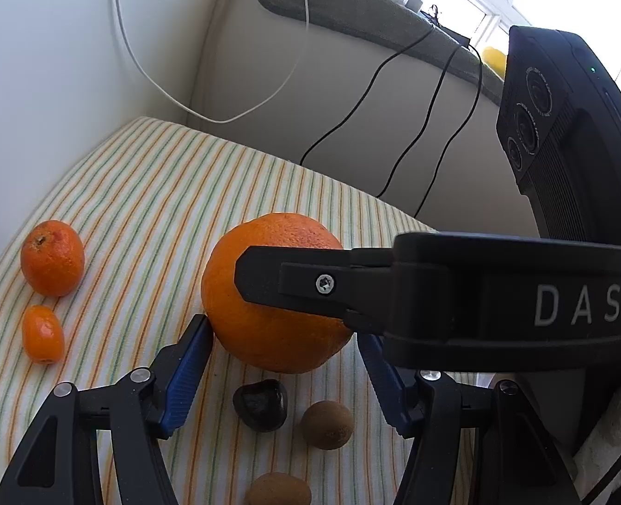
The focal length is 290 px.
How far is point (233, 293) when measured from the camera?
0.325ft

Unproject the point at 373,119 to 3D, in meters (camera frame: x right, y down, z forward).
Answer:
(0.087, -0.176, 0.344)

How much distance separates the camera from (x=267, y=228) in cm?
10.8

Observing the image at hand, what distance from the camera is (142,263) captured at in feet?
0.462

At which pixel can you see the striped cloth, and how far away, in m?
(152, 196), 0.169 m

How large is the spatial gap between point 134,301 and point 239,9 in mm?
354

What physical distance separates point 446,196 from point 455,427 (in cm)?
45.8

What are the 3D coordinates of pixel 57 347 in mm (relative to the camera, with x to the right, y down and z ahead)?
(-114, 45, 85)

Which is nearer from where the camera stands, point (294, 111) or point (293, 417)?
point (293, 417)

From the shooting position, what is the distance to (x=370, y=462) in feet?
0.413

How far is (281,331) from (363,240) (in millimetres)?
147

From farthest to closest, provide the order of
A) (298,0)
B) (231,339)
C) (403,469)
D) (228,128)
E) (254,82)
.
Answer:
(228,128)
(254,82)
(298,0)
(403,469)
(231,339)

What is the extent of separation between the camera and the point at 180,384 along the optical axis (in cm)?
7.3

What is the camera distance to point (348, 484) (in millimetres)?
113

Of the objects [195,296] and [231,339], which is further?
[195,296]

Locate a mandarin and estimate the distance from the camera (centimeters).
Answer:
(52, 258), 9.2 centimeters

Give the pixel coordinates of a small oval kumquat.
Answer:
(43, 334)

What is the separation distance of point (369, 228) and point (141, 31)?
10.33 inches

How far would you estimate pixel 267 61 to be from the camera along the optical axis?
30.1 centimetres

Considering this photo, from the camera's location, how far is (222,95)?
0.342 metres
